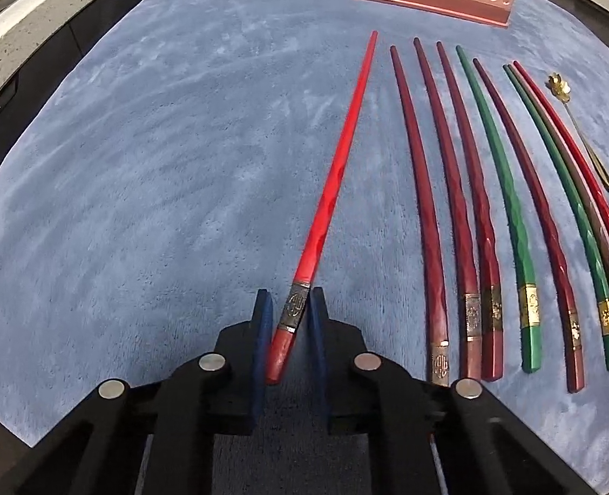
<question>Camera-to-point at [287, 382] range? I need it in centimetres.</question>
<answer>11.5 cm</answer>
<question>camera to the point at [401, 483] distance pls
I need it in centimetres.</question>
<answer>4.5 cm</answer>
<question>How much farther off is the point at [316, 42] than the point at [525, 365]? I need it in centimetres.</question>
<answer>9.1 cm</answer>
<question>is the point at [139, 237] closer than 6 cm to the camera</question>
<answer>No</answer>
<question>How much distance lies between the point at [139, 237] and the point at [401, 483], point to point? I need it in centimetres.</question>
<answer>13.7 cm</answer>
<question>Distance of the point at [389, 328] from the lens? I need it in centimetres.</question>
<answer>12.4 cm</answer>
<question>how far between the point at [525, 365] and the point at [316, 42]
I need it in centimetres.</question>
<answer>23.6 cm</answer>
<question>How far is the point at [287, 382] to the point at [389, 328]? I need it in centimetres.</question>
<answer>4.4 cm</answer>
